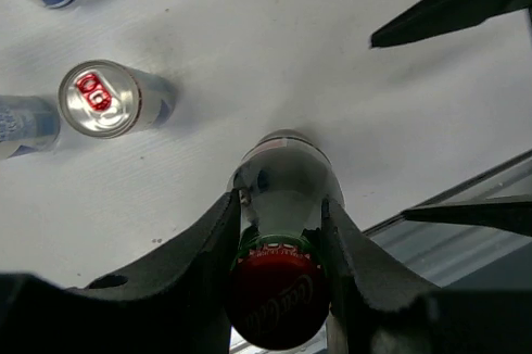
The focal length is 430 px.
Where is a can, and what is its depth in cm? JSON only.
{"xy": [109, 100], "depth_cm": 27.6}
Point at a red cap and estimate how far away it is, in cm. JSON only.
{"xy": [277, 301], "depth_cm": 4.0}
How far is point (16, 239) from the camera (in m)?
0.405
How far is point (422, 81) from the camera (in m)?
0.438
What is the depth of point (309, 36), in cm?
41.8
